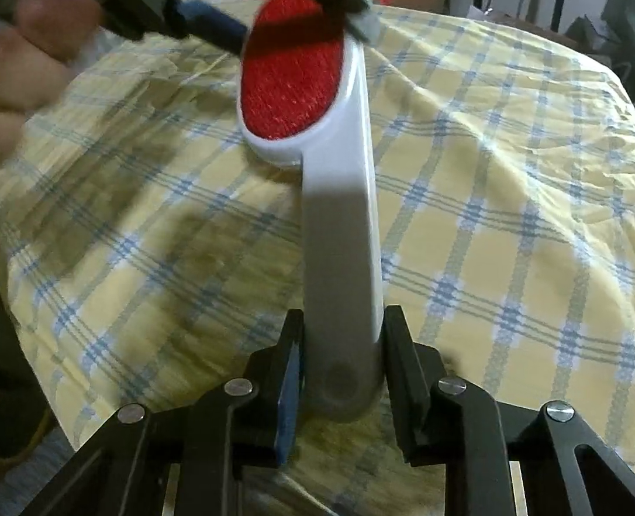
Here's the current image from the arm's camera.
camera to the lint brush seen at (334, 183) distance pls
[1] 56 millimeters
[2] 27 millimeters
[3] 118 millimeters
3
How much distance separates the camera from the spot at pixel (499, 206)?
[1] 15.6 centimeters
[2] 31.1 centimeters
1
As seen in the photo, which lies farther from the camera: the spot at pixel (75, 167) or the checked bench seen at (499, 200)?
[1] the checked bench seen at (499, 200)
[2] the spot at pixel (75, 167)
2
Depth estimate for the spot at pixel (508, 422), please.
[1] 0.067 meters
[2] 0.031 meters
1
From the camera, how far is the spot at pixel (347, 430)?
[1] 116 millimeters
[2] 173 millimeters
1
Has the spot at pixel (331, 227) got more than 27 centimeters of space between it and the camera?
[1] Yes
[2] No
2
